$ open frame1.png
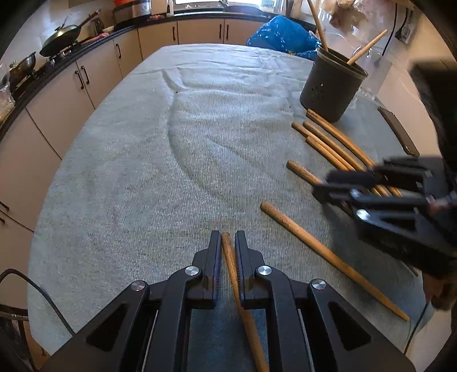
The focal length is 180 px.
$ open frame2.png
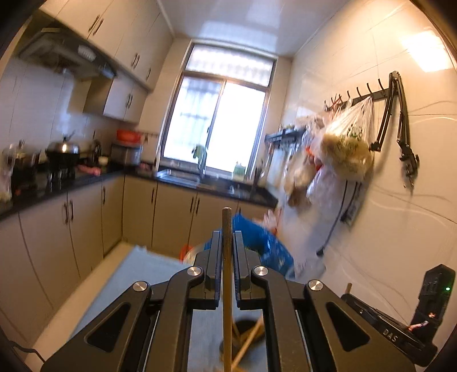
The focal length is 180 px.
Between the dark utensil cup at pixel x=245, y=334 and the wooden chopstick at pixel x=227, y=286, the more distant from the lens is the dark utensil cup.
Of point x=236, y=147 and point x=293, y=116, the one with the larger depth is point x=236, y=147.
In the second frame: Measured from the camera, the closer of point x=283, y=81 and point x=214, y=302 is point x=214, y=302.
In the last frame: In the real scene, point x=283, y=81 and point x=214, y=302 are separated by 234.9 cm, point to point.
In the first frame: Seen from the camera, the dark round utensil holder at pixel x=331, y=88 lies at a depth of 17.5 cm.
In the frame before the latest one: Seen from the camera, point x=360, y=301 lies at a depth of 10.2 cm.
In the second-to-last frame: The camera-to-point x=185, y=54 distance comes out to 32.1 cm.
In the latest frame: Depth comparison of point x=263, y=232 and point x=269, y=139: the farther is point x=269, y=139.
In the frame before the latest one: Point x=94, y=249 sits 11.1 cm from the camera.
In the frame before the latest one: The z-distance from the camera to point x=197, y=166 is 15.8 cm.
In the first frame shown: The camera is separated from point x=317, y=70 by 17.4 cm.
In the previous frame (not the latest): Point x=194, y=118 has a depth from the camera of 19.2 cm.
